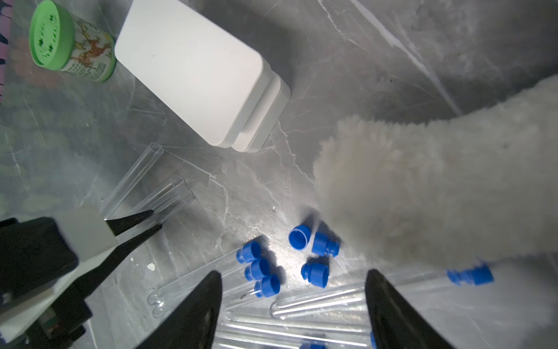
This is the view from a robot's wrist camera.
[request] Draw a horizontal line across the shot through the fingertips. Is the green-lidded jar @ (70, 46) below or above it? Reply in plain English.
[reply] The green-lidded jar @ (70, 46) appears above the fingertips in the shot.
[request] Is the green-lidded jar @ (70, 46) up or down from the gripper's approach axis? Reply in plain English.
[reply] In the tool frame, the vertical direction toward the green-lidded jar @ (70, 46) is up.
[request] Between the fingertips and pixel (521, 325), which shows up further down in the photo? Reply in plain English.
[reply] In the photo, pixel (521, 325) appears further down.
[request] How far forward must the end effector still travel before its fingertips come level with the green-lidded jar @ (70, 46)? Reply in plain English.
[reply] Ignoring sideways offset, the green-lidded jar @ (70, 46) is ahead of the fingertips along the tool axis by 18.5 centimeters.
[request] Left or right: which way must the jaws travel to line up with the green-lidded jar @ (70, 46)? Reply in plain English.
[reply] To line up with the green-lidded jar @ (70, 46), the gripper must shift left.
